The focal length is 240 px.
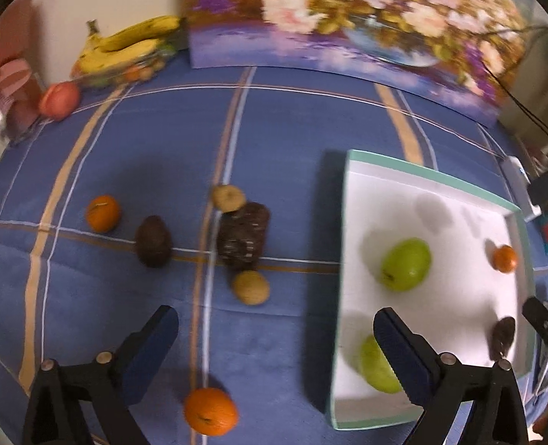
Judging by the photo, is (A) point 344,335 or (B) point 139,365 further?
(A) point 344,335

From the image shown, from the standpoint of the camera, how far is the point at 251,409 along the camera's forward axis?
0.14 m

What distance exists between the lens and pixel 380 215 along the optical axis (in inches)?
7.99

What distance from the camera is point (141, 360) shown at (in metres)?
0.06

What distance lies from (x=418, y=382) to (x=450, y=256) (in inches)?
7.34

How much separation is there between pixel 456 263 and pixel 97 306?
1.149 feet

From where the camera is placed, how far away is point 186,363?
0.484 ft

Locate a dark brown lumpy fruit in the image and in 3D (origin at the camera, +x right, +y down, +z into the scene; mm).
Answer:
[242,235], at (-22, 9, 163)

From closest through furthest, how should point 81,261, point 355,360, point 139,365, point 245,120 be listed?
1. point 139,365
2. point 355,360
3. point 81,261
4. point 245,120

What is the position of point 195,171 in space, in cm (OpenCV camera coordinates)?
(-7.6, -5.0, 21.6)

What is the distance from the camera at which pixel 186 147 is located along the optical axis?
0.23 meters

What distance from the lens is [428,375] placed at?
0.176ft

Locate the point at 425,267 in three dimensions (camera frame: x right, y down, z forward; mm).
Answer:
(117, 33, 152)

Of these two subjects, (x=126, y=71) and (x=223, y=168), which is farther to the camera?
(x=126, y=71)

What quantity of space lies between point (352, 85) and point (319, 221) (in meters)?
0.24

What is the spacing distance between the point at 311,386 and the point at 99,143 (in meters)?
0.36

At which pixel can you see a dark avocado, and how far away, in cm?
(152, 241), 16.1 cm

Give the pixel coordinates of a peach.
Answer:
(58, 99)

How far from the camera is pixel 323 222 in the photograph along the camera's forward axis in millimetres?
200

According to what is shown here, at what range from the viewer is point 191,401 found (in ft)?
0.39
